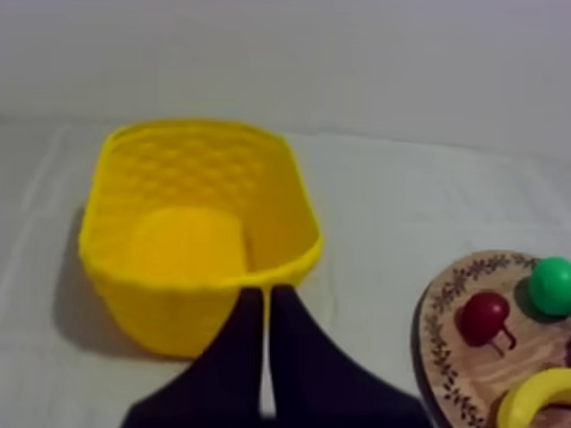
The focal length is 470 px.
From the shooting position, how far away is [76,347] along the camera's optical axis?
39.1cm

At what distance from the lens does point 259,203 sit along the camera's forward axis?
0.517 metres

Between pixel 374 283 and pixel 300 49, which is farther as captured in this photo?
pixel 300 49

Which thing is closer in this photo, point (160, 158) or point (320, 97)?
point (160, 158)

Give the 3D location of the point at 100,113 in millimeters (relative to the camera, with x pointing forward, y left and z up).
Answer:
(700, 299, 165)

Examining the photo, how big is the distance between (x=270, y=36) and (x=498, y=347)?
523 mm

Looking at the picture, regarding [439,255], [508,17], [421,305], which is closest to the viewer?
[421,305]

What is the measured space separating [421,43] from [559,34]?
0.886 feet

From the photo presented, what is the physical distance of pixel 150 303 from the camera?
12.87 inches

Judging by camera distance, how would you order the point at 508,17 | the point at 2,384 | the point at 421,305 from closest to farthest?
the point at 2,384 → the point at 421,305 → the point at 508,17

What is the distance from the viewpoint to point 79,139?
0.659 meters

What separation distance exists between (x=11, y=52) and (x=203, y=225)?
1.479ft

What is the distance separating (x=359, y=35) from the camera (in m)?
0.665

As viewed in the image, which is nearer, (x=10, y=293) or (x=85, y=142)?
(x=10, y=293)

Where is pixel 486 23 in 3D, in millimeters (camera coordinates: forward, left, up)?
(656, -328, 308)

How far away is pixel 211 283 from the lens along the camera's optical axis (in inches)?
12.64

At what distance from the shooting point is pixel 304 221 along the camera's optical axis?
1.340ft

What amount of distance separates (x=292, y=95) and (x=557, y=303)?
1.607ft

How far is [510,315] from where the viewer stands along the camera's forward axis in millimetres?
490

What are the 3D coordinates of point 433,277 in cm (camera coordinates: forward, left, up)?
(53.1, -17.7, -7.5)

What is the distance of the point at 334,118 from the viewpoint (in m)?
0.744

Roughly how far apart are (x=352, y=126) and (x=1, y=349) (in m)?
0.607
